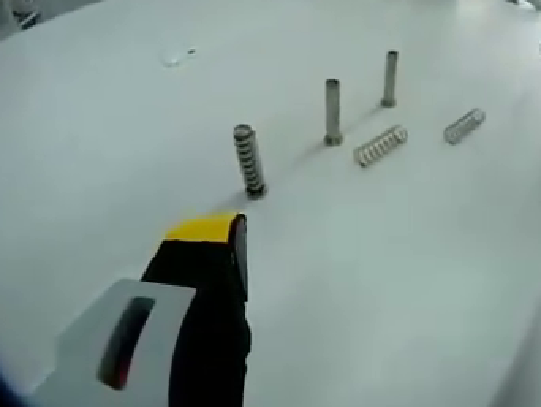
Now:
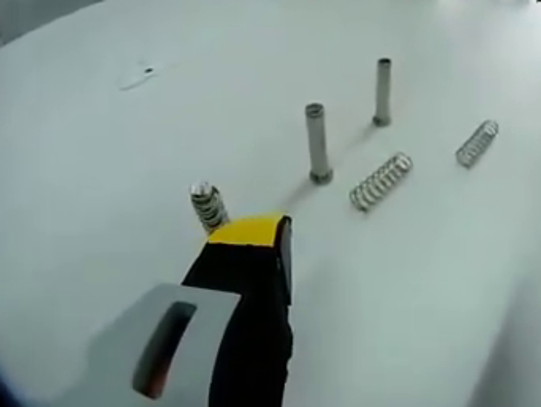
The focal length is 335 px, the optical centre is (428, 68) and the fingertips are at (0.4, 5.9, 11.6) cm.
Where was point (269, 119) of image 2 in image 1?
[294, 95]
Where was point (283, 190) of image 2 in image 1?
[301, 147]
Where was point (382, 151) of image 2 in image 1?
[384, 124]
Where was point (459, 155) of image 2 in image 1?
[446, 133]
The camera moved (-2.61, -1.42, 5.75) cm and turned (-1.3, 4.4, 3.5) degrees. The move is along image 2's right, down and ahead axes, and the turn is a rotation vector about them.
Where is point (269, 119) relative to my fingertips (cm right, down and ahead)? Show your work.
In image 1: (294, 95)
Lens distortion: too large to triangulate
Estimated depth ≈ 26.9 cm
Right of the camera ≈ -14.0 cm
Down from the camera ≈ 4.5 cm
Offset = (right, down, depth) - fingertips = (-14.0, 4.5, 26.9) - (0.4, 5.9, 11.6) = (-14.4, -1.4, 15.3) cm
Between the fingers? no
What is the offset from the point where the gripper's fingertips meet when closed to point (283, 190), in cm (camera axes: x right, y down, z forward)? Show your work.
In image 1: (301, 147)
Lens distortion: too large to triangulate
Estimated depth ≈ 20.1 cm
Right of the camera ≈ -9.8 cm
Down from the camera ≈ 8.3 cm
Offset = (right, down, depth) - fingertips = (-9.8, 8.3, 20.1) - (0.4, 5.9, 11.6) = (-10.2, 2.4, 8.5) cm
Between the fingers? no
